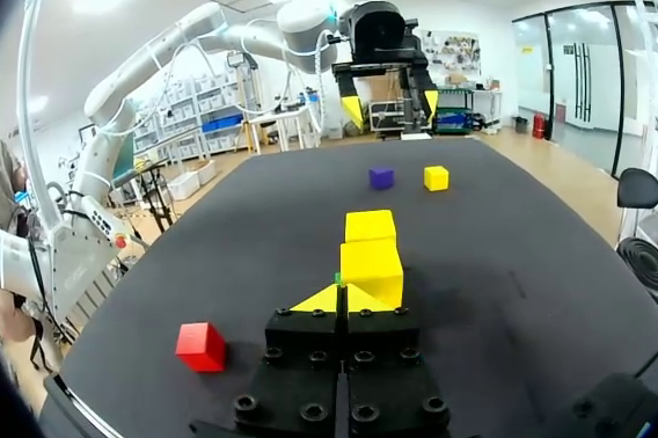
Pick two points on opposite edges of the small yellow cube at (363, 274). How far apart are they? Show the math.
Real size ≈ 3.0 cm
Opposite edges: (341, 274), (402, 274)
Size in pixels = 402 − 341 = 61 px
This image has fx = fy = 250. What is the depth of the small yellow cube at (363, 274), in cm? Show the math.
Depth = focal length × real size / size in pixels = 250 × 3.0 / 61 = 12.3 cm
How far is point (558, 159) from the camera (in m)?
2.414
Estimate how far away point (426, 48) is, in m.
3.619
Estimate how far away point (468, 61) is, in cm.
366.4
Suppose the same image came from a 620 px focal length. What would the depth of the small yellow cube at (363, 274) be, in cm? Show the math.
Depth = focal length × real size / size in pixels = 620 × 3.0 / 61 = 30.5 cm
